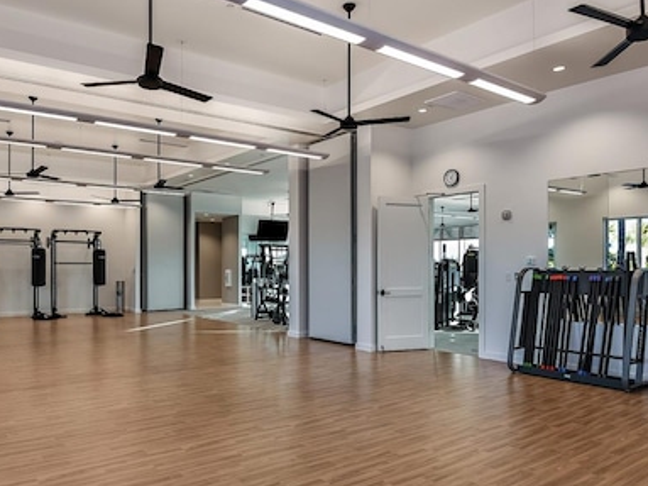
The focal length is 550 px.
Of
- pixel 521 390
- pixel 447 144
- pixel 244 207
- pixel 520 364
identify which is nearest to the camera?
pixel 521 390

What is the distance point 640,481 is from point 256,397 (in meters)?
3.03

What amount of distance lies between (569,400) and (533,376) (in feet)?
3.76

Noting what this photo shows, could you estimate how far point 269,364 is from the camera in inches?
270

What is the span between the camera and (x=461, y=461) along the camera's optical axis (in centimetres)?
355

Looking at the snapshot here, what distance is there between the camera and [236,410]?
4618 mm

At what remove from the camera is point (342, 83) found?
812 cm

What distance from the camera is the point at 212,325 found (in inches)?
437

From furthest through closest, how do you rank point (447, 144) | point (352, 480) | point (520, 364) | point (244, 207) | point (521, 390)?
point (244, 207) → point (447, 144) → point (520, 364) → point (521, 390) → point (352, 480)

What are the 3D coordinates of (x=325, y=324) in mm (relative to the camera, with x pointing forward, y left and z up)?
(9125, -5, -1352)

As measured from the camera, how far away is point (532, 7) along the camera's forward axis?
19.6 ft

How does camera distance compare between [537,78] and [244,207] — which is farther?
[244,207]

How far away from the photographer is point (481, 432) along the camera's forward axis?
4.20 meters

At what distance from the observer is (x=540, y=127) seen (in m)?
7.27

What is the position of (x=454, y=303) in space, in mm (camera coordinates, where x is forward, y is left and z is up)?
(11643, -2624, -1270)

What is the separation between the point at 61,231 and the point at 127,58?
25.2ft

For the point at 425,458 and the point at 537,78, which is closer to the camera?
the point at 425,458

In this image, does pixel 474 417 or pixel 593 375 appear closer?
pixel 474 417

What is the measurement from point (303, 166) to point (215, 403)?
5499 mm

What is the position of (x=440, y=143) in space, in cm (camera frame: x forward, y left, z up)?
(839, -166, 144)

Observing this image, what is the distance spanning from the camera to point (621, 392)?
19.2ft

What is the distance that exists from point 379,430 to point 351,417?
413 millimetres

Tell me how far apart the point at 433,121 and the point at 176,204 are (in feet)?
27.9
